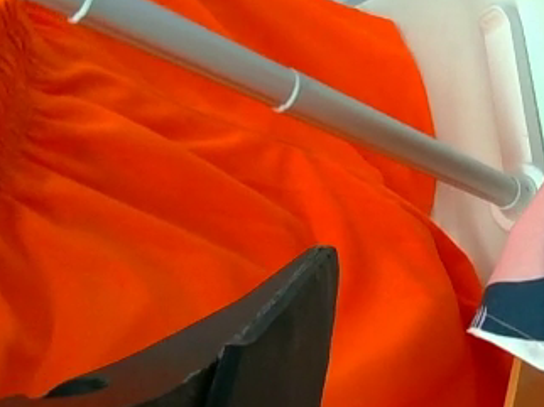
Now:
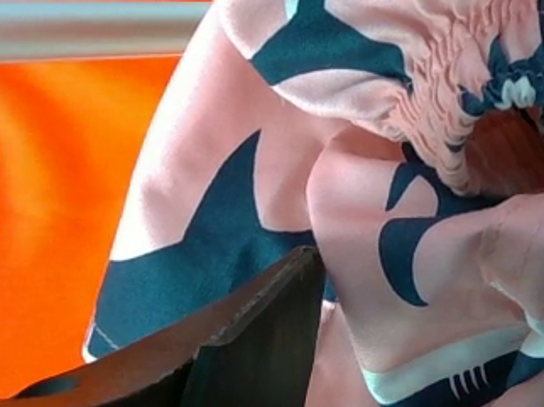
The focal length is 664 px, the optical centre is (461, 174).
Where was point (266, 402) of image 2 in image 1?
on the gripper
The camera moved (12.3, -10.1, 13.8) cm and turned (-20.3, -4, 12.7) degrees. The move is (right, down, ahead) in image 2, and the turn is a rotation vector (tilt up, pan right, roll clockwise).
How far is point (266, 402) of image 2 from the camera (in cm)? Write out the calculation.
Same point in image 1: it moves with the camera, so can't triangulate
Depth by eye ≈ 10.7 cm
